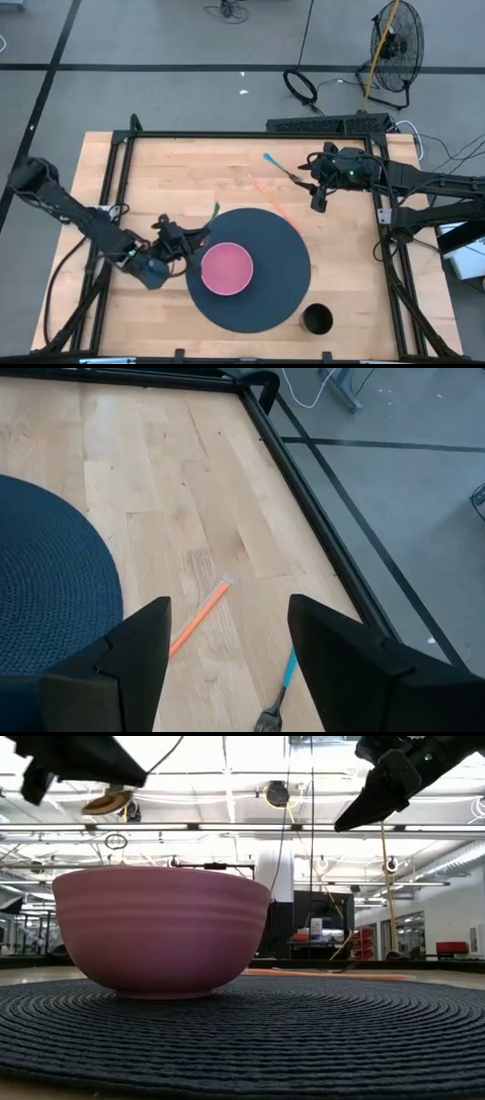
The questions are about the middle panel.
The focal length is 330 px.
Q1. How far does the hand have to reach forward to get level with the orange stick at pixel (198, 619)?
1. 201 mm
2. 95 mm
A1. 1

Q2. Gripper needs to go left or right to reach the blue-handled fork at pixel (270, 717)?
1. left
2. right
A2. 2

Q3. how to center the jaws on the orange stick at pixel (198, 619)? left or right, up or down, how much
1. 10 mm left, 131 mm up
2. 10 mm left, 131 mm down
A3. 2

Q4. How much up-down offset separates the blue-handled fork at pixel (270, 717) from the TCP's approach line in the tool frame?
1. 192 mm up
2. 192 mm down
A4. 2

